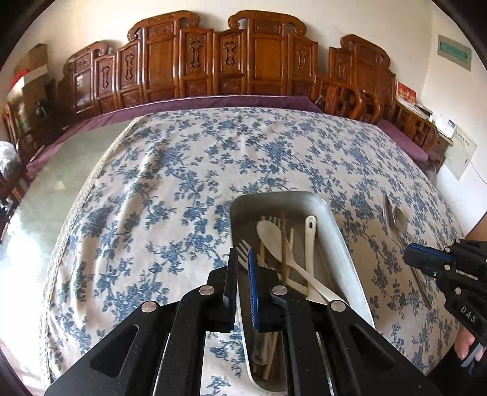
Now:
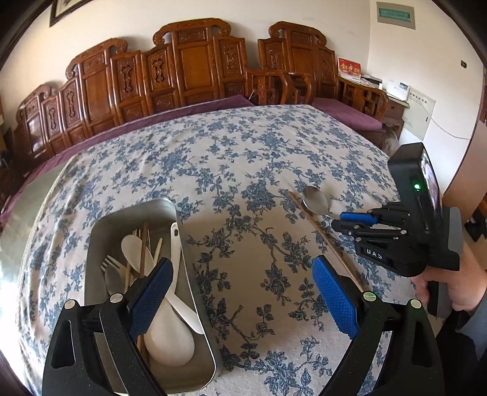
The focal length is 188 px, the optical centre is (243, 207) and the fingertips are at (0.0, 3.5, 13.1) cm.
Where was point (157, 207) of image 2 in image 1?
[299, 199]
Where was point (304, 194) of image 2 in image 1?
[394, 214]
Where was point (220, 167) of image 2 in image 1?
[326, 171]
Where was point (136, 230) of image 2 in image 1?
[268, 216]
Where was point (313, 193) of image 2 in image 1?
[399, 214]
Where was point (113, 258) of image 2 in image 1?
[245, 241]
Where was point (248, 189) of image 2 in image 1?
[353, 198]
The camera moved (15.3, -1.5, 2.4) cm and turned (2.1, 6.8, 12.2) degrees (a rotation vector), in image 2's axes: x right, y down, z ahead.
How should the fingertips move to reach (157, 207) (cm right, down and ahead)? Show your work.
Same point in image 1: (299, 199)
Lens distortion: too large to triangulate
Depth by eye: about 21.9 cm
Right of the camera: about -10.8 cm
Down from the camera: about 0.0 cm
From the fingertips = (right, down, depth) - fingertips = (-10.8, 0.0, 21.9) - (0.0, 3.5, 13.1) = (-10.8, -3.5, 8.8) cm
Would closing now pinch that exact spot? no
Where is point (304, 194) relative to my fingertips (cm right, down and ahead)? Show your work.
Same point in image 1: (394, 214)
Lens distortion: too large to triangulate
Depth by eye: about 27.0 cm
Right of the camera: about 9.1 cm
Down from the camera: about -1.9 cm
From the fingertips = (right, down, depth) - fingertips = (9.1, -1.9, 27.0) - (0.0, 3.5, 13.1) = (9.1, -5.4, 13.9) cm
Would closing now pinch that exact spot? no
